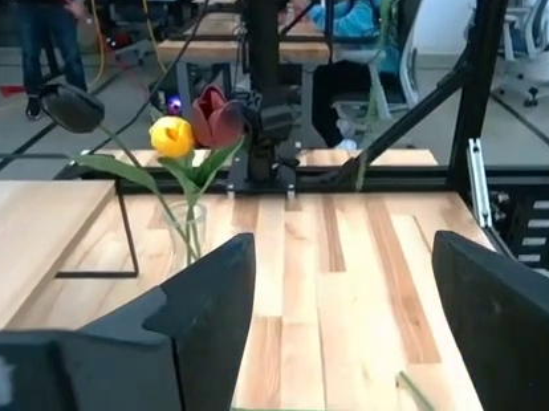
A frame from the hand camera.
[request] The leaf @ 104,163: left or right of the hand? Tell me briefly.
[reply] In this image, the leaf @ 104,163 sits on the gripper's left.
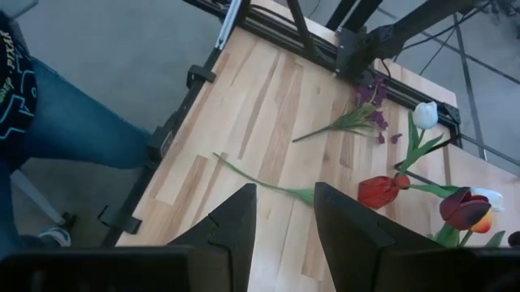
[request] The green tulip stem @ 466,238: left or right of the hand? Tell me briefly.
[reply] In this image, the green tulip stem @ 466,238 sits on the gripper's right.
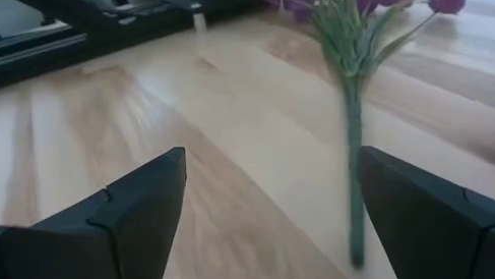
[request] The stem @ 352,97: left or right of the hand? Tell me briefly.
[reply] In this image, the stem @ 352,97 sits on the gripper's right.
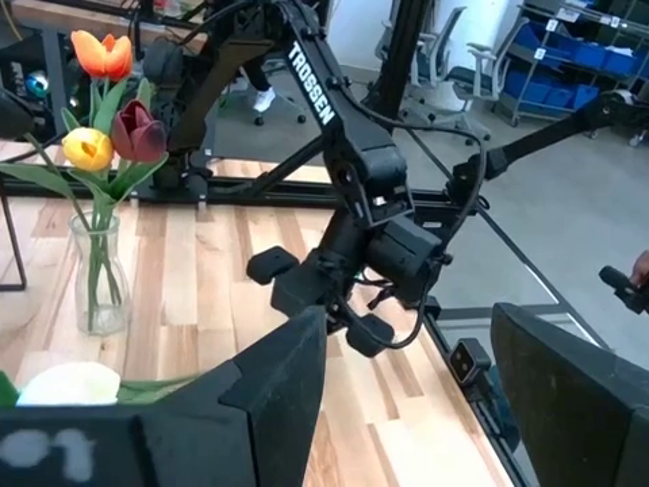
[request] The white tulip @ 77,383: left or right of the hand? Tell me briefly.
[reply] In this image, the white tulip @ 77,383 sits on the gripper's left.
